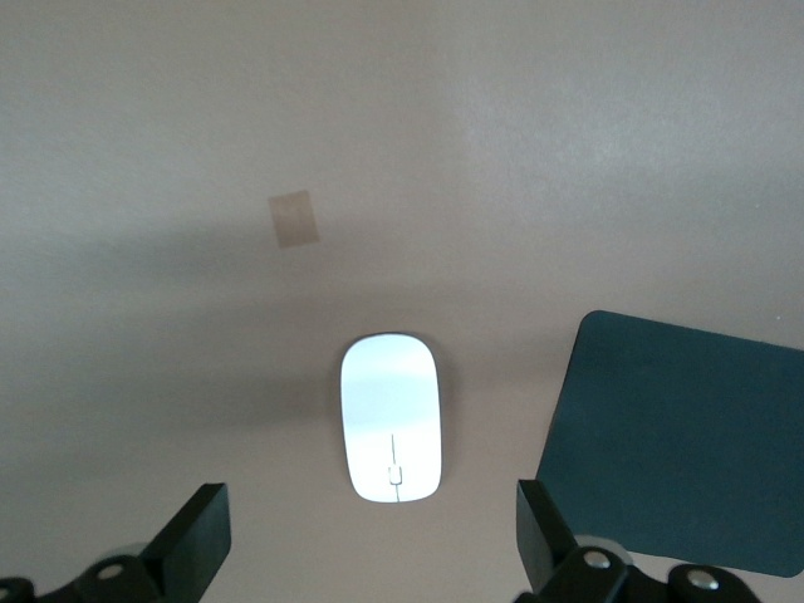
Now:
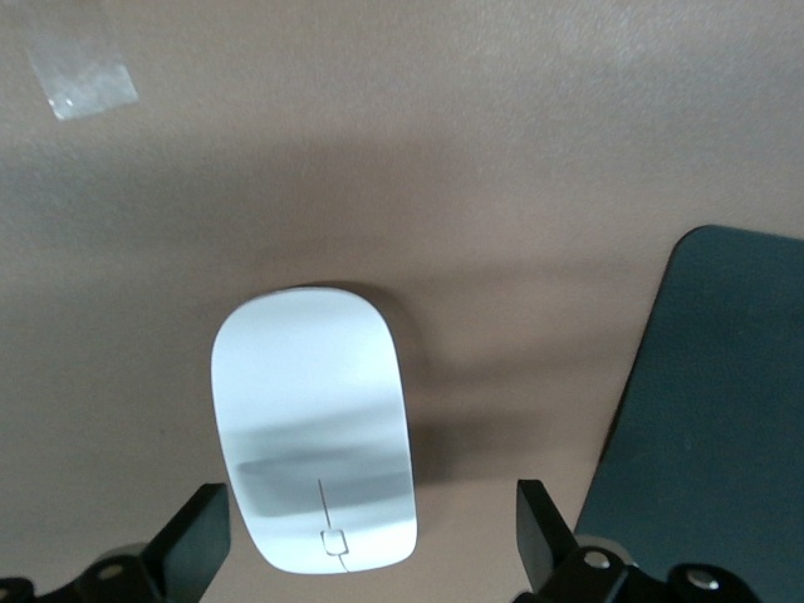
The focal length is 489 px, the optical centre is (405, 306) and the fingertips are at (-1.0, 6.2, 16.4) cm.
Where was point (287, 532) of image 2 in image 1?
[370, 466]
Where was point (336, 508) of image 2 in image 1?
[399, 452]
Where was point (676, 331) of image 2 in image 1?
[586, 367]
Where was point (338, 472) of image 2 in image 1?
[402, 432]
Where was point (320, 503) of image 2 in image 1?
[391, 448]
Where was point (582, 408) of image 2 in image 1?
[536, 408]
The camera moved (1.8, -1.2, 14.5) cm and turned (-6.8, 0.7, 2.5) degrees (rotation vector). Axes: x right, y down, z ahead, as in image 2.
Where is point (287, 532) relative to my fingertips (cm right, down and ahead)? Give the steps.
Same point in image 1: (370, 466)
Lens distortion: small
With the camera's turn undone = (370, 466) rotated by (6.8, -0.7, -2.5) degrees = (371, 405)
Parallax in y = 405 - 532 = -127 px
Pixels from centre = 405 - 306 = 99 px
Depth = (focal length * move down - pixels from centre * move ahead) / parallax = (489 * (-1.2) - 99 * 14.5) / (-127) = (-586.8 - 1435.5) / (-127) = -2022.3 / (-127) = 15.9 cm
Right of the camera = (x - centre x) * depth / focal length = (287 - 405) * 15.9 / 489 = -3.8 cm
Down from the camera = (y - centre y) * depth / focal length = (532 - 306) * 15.9 / 489 = 7.3 cm
From the fingertips = (right, down, depth) - fingertips = (-3.8, 7.3, 15.9) - (-1.0, 6.2, 16.4) = (-2.8, 1.1, -0.5) cm
Between the fingers? maybe
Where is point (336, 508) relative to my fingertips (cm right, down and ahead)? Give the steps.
Same point in image 1: (399, 452)
Lens distortion: small
With the camera's turn undone = (399, 452) rotated by (6.8, -0.7, -2.5) degrees = (398, 391)
Parallax in y = 391 - 508 = -117 px
Pixels from centre = 391 - 306 = 85 px
Depth = (focal length * move down - pixels from centre * move ahead) / parallax = (489 * (-1.2) - 85 * 14.5) / (-117) = (-586.8 - 1232.5) / (-117) = -1819.3 / (-117) = 15.5 cm
Right of the camera = (x - centre x) * depth / focal length = (336 - 405) * 15.5 / 489 = -2.2 cm
Down from the camera = (y - centre y) * depth / focal length = (508 - 306) * 15.5 / 489 = 6.4 cm
From the fingertips = (right, down, depth) - fingertips = (-2.2, 6.4, 15.5) - (-1.0, 6.2, 16.4) = (-1.2, 0.2, -0.9) cm
Between the fingers? yes
